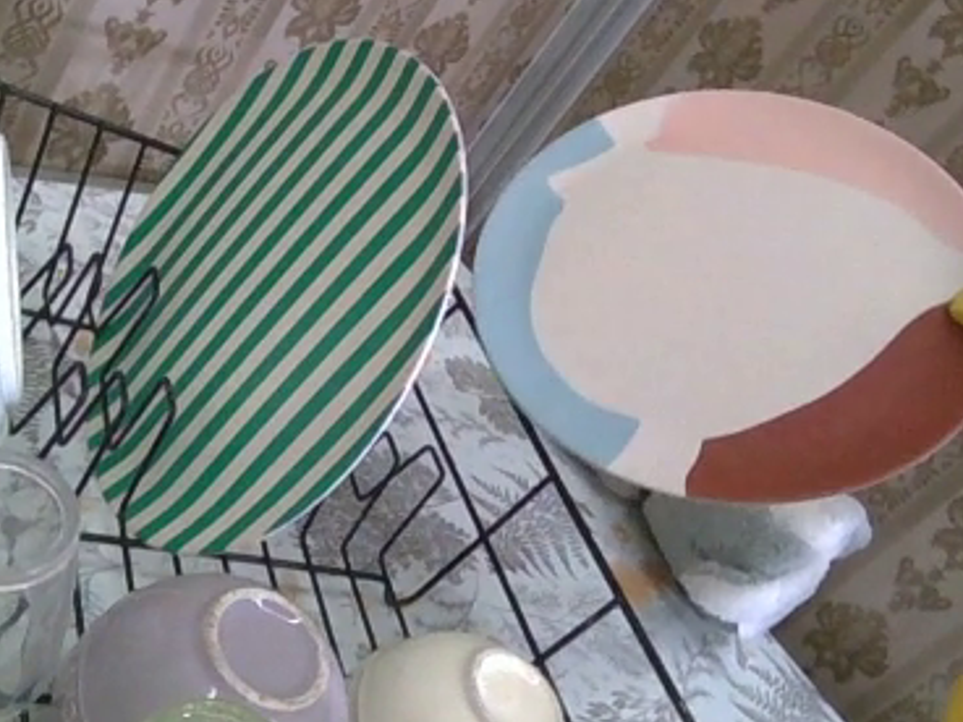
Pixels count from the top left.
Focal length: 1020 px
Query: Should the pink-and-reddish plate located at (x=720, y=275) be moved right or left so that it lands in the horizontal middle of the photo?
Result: left
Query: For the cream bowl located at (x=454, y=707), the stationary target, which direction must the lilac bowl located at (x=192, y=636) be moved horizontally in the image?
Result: right
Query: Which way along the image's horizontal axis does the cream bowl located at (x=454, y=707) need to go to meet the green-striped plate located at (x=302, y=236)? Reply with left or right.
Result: left
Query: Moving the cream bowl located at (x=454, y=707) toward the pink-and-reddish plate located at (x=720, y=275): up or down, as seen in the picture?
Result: up
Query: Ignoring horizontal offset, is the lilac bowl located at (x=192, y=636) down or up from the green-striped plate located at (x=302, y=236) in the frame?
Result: down
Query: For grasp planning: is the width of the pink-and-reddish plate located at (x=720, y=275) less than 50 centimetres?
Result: yes
